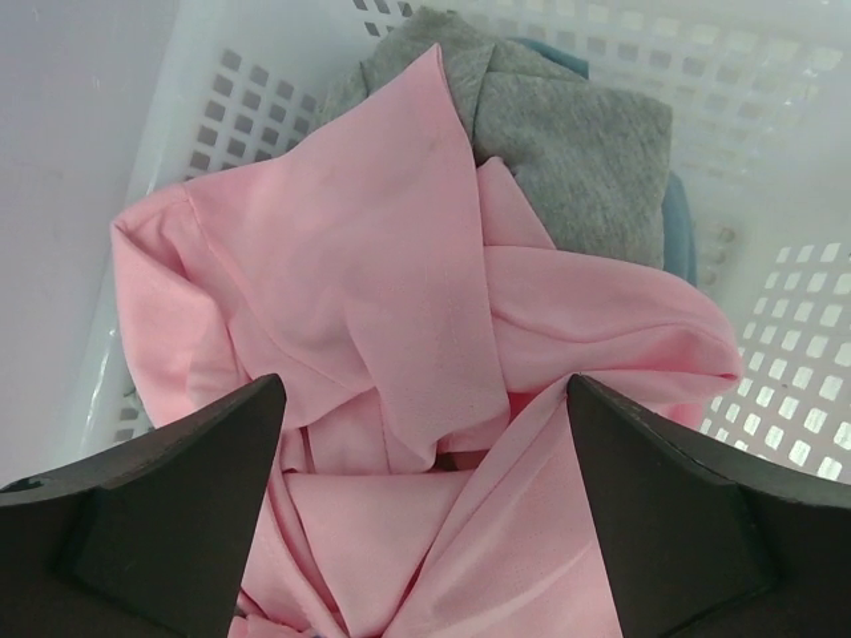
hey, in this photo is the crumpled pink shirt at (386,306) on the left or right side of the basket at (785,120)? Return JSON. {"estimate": "left"}
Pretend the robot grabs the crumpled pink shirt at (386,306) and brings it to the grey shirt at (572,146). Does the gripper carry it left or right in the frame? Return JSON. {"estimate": "right"}
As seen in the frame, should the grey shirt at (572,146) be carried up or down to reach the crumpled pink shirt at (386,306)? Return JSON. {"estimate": "down"}
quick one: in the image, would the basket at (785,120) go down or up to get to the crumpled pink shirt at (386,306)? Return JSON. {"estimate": "down"}
